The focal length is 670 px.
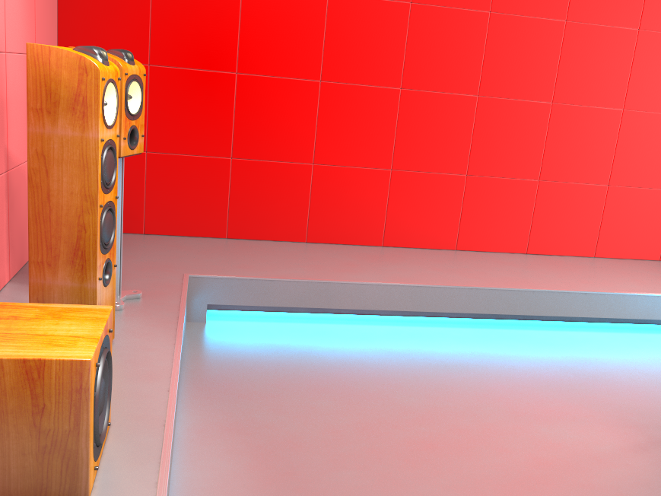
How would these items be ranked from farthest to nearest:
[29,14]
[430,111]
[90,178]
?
1. [430,111]
2. [29,14]
3. [90,178]

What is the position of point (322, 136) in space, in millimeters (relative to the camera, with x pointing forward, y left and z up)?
(4116, 47, 681)

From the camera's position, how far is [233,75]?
3.94 metres

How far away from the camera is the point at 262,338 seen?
10.9ft

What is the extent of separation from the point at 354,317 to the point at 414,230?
90 cm

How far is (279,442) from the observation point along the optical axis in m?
2.41

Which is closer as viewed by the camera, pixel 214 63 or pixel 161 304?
pixel 161 304

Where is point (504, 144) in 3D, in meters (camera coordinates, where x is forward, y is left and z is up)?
(4.33, -1.11, 0.66)

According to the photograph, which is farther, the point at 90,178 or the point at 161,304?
the point at 161,304

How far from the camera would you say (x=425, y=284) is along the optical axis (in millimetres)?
3611

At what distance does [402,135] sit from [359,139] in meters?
0.27

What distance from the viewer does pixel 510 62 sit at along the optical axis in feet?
13.8

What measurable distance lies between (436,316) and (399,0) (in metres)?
1.87

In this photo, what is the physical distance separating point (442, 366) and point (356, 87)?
1.80 metres

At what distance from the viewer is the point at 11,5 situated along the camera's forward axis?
2.83m

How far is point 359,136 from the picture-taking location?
164 inches

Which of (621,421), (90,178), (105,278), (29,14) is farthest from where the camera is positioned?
(29,14)

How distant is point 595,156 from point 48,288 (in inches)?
140

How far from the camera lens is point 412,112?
417 cm

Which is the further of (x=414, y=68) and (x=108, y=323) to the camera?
(x=414, y=68)

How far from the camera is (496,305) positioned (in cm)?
372

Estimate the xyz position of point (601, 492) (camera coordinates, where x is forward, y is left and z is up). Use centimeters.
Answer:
(230, -92, -83)

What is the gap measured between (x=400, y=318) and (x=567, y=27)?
2.11 metres
